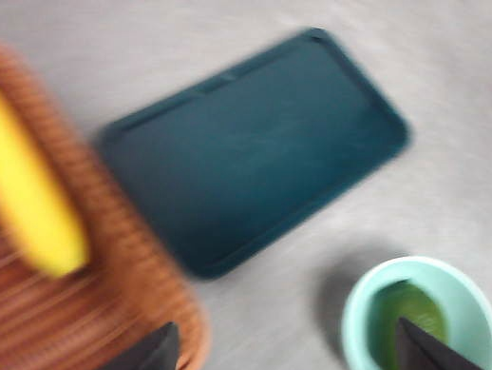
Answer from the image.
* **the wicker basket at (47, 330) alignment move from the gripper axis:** Left by 17.3 centimetres, then down by 10.6 centimetres.
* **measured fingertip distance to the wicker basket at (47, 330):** 25.9 centimetres.
